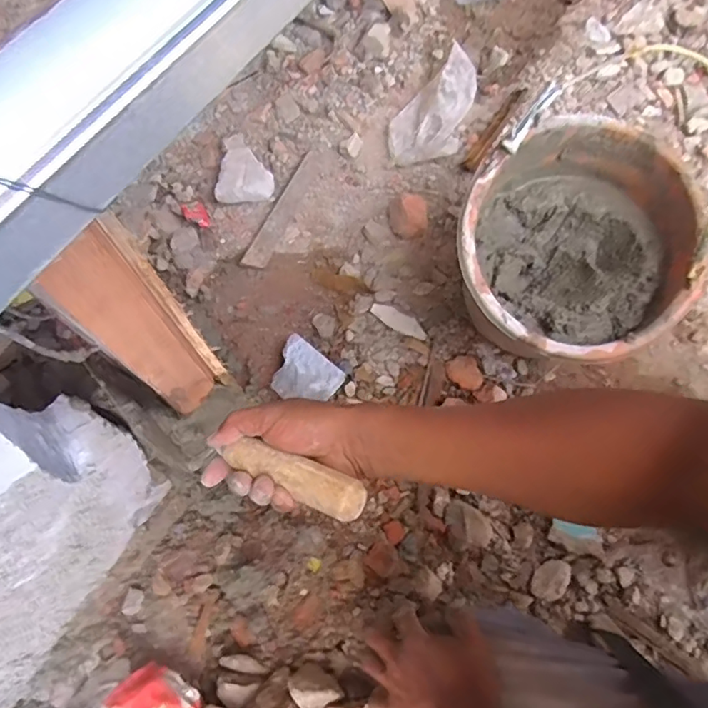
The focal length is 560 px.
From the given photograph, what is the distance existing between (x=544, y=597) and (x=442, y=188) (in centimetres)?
54.7

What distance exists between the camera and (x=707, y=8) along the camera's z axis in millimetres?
892

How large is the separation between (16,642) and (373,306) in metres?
0.53

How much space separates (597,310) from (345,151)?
0.46 meters

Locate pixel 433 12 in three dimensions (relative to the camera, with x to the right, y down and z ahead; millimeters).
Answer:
(136, -585, 962)

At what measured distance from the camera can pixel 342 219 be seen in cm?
82.3

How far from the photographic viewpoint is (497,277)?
24.58 inches

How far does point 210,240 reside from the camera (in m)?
0.81

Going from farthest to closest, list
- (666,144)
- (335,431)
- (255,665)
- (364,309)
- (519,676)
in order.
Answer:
(666,144), (364,309), (255,665), (519,676), (335,431)

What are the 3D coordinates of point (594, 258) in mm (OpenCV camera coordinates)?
(284, -112, 663)

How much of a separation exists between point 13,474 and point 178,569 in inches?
11.32

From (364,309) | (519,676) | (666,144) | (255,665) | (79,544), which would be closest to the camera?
(519,676)

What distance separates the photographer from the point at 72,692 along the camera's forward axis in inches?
23.74

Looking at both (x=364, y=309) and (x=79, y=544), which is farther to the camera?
(x=364, y=309)

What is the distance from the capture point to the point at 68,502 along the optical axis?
0.50 meters

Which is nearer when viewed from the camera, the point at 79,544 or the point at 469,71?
the point at 79,544

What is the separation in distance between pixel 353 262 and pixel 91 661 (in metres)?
0.57

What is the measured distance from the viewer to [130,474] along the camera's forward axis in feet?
1.87

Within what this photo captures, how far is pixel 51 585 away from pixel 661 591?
64.8 cm

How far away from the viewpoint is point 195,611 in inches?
25.61

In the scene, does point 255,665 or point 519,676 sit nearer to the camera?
point 519,676

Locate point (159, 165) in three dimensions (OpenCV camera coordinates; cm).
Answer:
(-29.8, -28.8, 86.0)

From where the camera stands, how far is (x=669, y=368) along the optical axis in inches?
27.73
